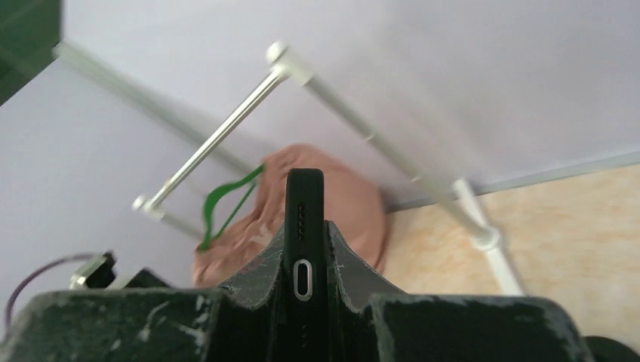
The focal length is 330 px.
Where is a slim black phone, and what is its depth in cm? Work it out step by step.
Location: (305, 237)
Opposite edges: (284, 265), (326, 264)
Size in pixels = sqrt((326 - 284)^2 + (265 - 264)^2) = 42 px
Actual size ≈ 1.2 cm
Depth = focal length * actual size / size in pixels = 330 * 1.2 / 42 = 9.4 cm
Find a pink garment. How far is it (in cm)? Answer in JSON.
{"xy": [352, 195], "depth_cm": 74.0}
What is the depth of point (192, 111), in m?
0.96
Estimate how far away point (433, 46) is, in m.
0.54
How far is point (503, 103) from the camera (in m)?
0.58
